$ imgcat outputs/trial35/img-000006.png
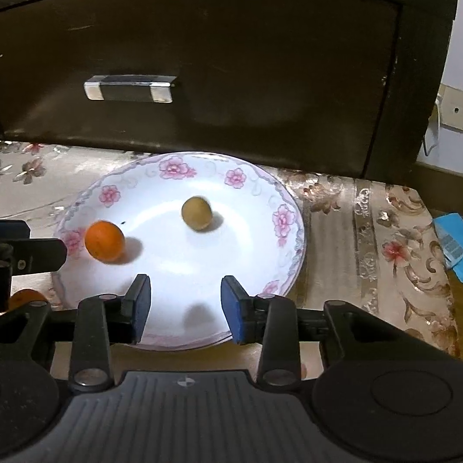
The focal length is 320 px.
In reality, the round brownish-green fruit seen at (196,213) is three centimetres wide.
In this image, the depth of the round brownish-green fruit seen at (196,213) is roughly twenty-four centimetres.
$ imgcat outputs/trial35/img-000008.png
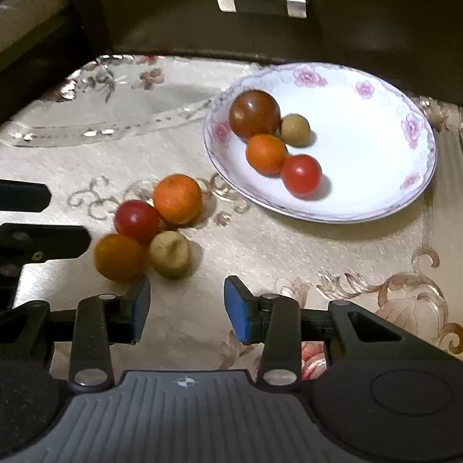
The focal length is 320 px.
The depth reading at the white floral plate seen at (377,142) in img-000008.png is twenty-three centimetres.
